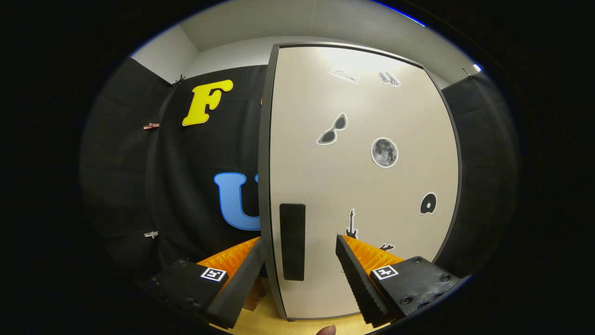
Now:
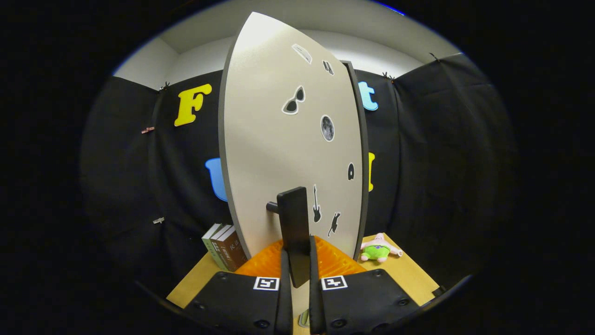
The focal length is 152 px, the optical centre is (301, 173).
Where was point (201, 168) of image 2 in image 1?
[208, 181]
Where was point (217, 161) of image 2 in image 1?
[229, 172]
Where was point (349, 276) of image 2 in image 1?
on the gripper
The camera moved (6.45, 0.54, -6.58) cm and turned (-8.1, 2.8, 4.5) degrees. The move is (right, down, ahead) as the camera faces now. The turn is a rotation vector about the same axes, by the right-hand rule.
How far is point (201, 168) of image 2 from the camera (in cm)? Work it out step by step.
Same point in image 1: (208, 181)
Lens distortion: too large to triangulate
Depth ≈ 65.0 cm
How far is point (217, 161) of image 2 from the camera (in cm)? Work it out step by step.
Same point in image 1: (229, 172)
Lens distortion: too large to triangulate
Depth ≈ 65.2 cm
